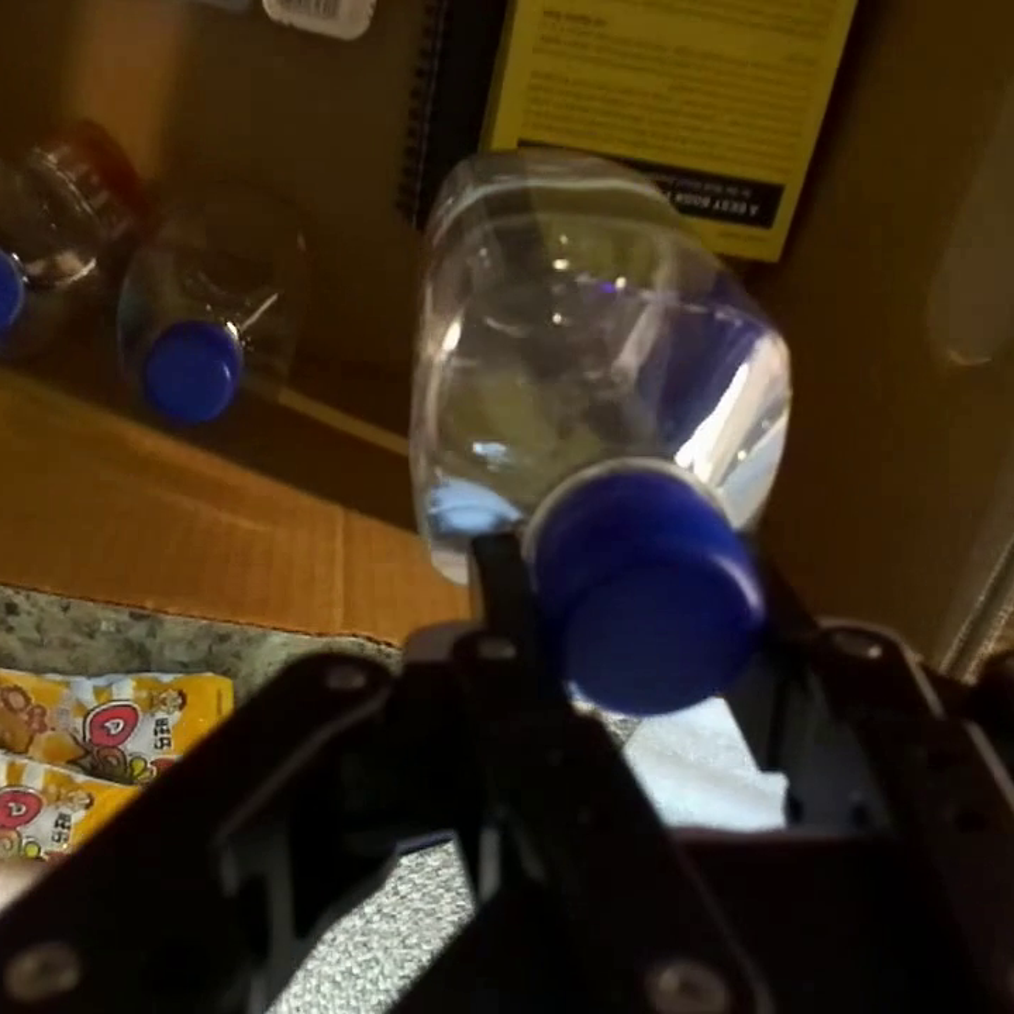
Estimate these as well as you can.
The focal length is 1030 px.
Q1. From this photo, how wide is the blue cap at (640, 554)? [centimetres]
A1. 2.9 centimetres or so.

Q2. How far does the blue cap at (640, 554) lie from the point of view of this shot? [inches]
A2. Close to 5.4 inches.

